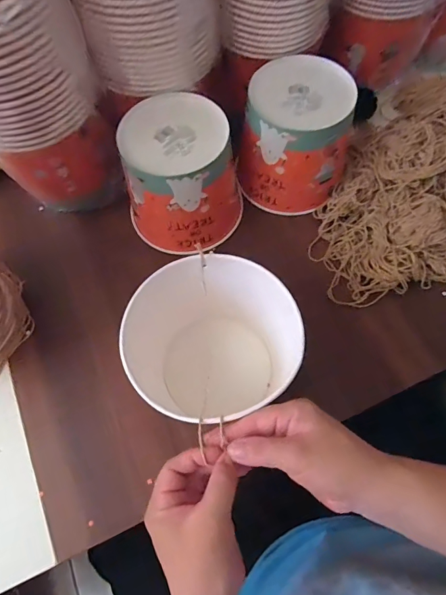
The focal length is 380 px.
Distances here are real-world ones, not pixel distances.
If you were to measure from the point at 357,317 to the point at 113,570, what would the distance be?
0.467 meters

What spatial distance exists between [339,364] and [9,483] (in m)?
0.407

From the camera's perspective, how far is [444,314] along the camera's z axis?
0.494 metres

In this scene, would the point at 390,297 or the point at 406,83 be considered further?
the point at 406,83

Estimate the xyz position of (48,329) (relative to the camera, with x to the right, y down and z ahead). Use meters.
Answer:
(-0.226, 0.042, 0.501)

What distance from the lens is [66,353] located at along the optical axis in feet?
1.610

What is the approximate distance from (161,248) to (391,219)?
311mm

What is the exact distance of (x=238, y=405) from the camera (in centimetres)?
45.2

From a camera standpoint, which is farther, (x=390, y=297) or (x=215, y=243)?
(x=215, y=243)

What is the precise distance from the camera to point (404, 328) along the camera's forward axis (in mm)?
482

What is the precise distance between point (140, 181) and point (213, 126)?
0.108 m

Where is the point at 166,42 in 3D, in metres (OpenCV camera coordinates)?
(-0.060, -0.271, 0.423)

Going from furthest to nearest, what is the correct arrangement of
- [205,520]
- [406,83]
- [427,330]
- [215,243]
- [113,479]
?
[406,83]
[215,243]
[427,330]
[113,479]
[205,520]

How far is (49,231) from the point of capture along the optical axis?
1.879 feet

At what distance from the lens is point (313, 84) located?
48.8 centimetres

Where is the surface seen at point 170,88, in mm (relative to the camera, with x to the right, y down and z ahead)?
(-62, -248, 469)

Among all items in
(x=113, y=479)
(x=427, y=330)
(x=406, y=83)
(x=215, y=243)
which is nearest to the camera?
(x=113, y=479)

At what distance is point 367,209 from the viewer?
529 millimetres

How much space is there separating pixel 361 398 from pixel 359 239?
0.211 meters

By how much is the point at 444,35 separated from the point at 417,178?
29.7 cm

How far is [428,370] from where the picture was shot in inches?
18.14

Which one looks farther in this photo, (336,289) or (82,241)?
(82,241)

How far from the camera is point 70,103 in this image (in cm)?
44.4
